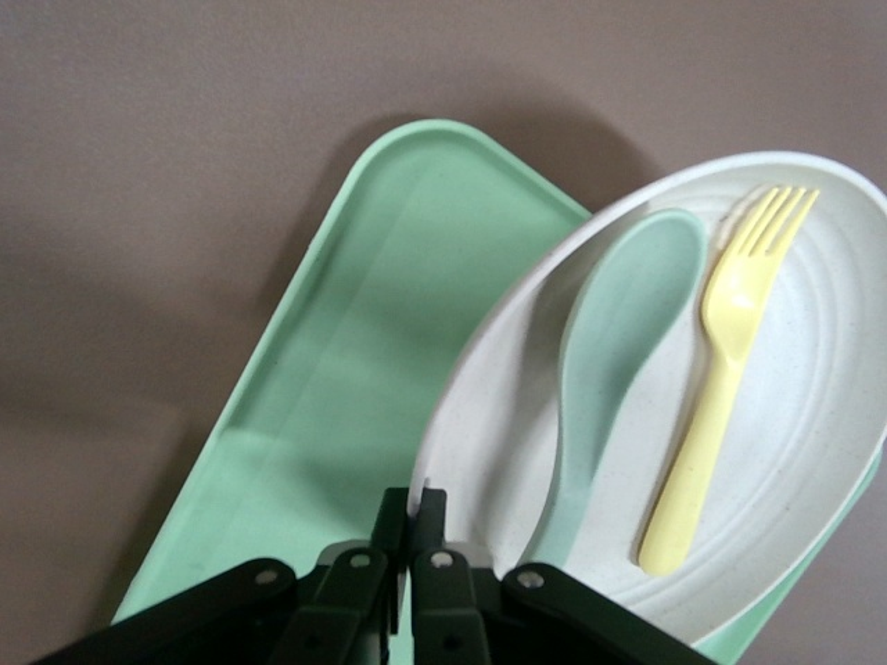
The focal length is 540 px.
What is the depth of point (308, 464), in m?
0.203
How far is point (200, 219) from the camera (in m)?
0.170
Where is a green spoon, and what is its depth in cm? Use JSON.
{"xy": [639, 287], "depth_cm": 15.8}
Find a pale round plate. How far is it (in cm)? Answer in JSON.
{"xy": [808, 421], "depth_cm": 21.8}
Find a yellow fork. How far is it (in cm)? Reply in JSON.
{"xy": [738, 291], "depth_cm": 18.2}
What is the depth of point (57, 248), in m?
0.160
